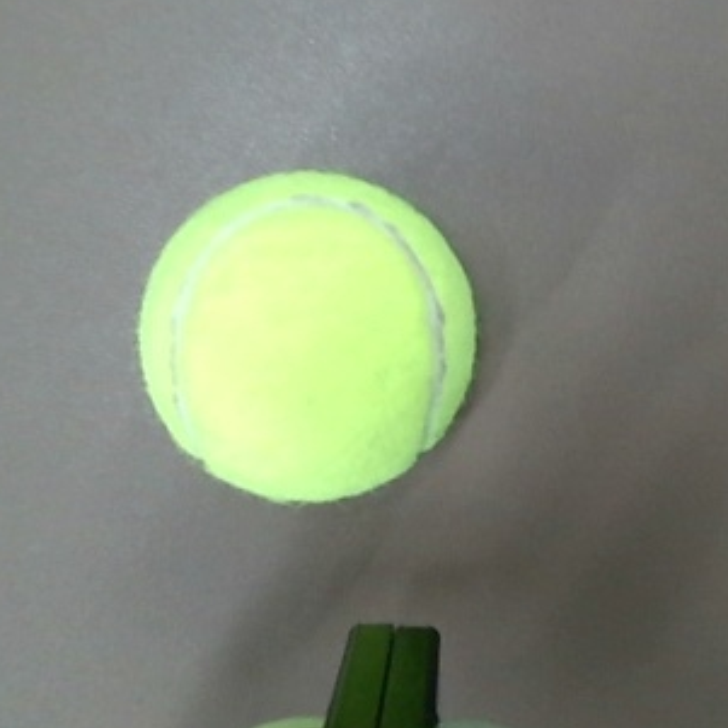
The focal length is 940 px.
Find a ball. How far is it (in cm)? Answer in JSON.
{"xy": [310, 334], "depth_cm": 16.9}
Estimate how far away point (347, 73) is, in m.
0.219
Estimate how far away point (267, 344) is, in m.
0.168
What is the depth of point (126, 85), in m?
0.216
